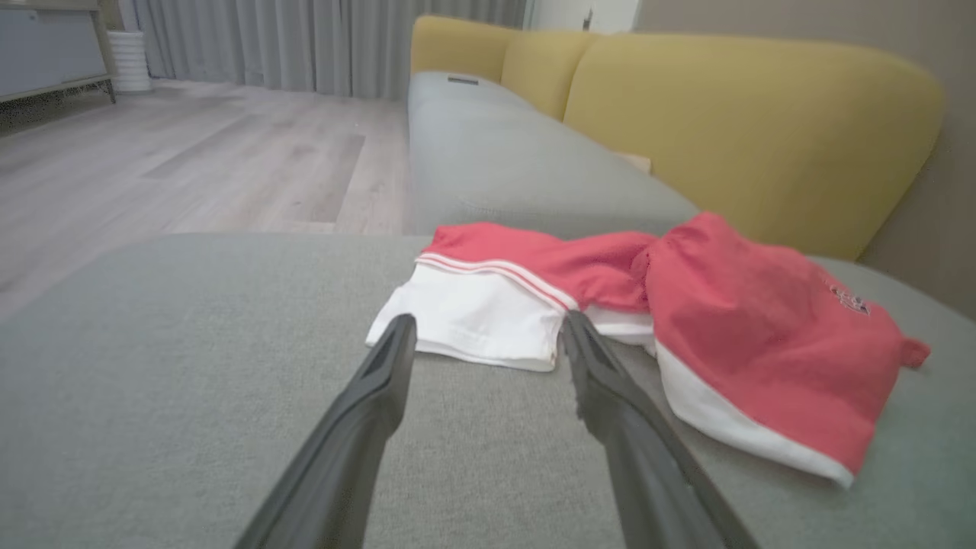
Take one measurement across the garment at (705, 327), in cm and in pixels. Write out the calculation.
Actual size ≈ 37.6 cm
Endpoints: (430, 245), (893, 384)
Size in pixels = sqrt((893 - 430)^2 + (384 - 245)^2) = 483 px
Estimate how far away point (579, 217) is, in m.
0.66
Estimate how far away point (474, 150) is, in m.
0.81
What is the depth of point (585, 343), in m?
0.09
